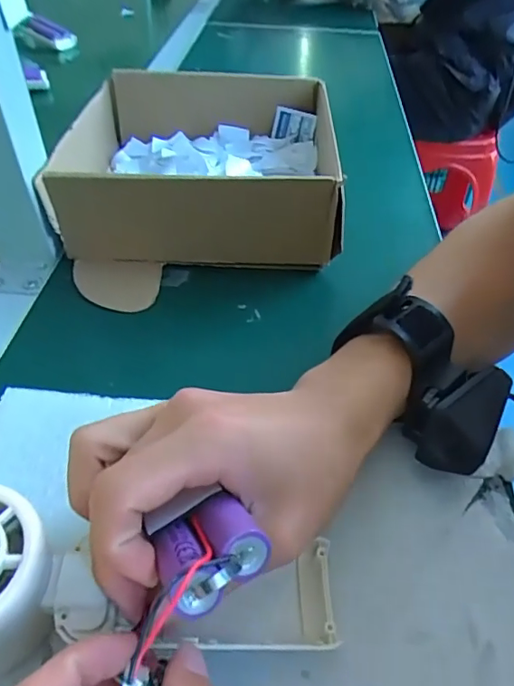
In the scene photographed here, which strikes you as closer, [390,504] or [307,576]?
[307,576]

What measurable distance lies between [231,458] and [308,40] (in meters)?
0.910

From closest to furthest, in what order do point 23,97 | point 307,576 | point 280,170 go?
point 307,576, point 23,97, point 280,170

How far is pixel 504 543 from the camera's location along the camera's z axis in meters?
0.235

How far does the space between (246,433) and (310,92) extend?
1.333 ft

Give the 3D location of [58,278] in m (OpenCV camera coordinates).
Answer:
(-0.148, -0.048, 0.385)

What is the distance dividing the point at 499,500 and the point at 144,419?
0.588ft

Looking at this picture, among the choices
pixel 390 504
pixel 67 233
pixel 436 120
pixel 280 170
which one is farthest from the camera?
pixel 436 120

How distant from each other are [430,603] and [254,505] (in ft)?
0.297

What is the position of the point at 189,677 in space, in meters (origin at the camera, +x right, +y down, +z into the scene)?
(-0.021, 0.105, 0.163)

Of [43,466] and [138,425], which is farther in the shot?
[43,466]

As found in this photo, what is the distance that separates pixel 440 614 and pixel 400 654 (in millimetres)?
24

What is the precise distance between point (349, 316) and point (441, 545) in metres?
0.206

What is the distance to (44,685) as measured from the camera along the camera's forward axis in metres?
0.145

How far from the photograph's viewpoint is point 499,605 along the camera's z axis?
0.214m

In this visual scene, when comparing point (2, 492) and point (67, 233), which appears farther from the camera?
point (67, 233)

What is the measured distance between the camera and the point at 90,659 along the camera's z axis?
0.517 feet

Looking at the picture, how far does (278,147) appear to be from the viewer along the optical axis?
48.7 cm

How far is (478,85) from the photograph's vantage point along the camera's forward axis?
1.174m

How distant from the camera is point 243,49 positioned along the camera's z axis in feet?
3.079

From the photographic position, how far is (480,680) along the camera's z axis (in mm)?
197

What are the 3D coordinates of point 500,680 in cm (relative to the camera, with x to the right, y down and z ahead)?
(9.3, 12.9, 19.8)

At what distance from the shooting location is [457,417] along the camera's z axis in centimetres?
24.0
